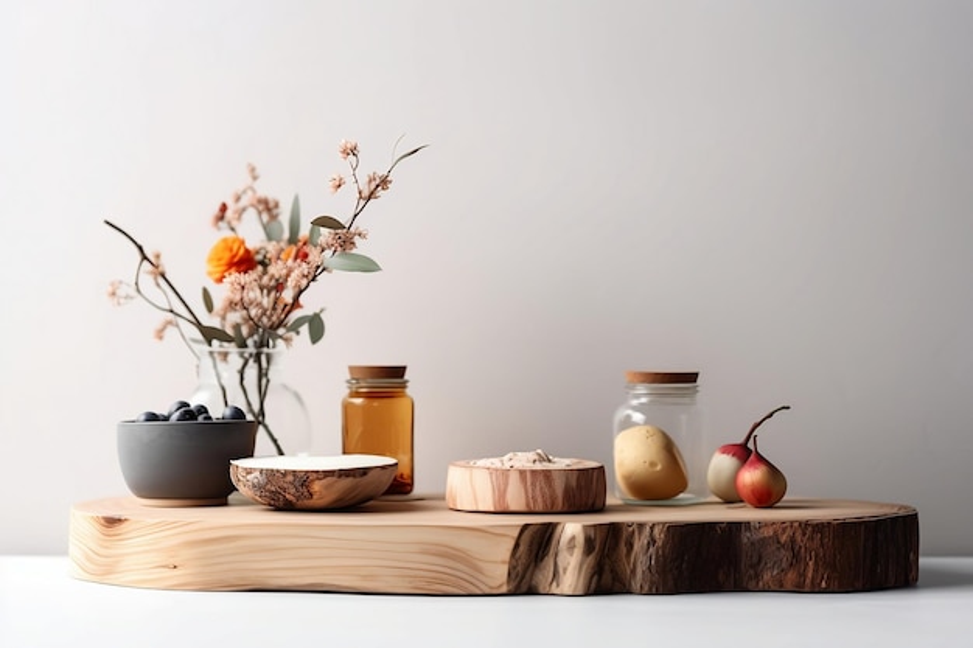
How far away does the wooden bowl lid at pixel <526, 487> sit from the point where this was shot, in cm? 133.4
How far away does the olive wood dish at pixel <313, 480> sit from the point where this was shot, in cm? 133.6
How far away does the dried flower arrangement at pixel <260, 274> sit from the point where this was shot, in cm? 146.5
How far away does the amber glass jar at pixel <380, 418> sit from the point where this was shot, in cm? 149.3
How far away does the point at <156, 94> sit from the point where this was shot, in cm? 159.0
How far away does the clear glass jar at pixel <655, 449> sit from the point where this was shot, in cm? 143.0
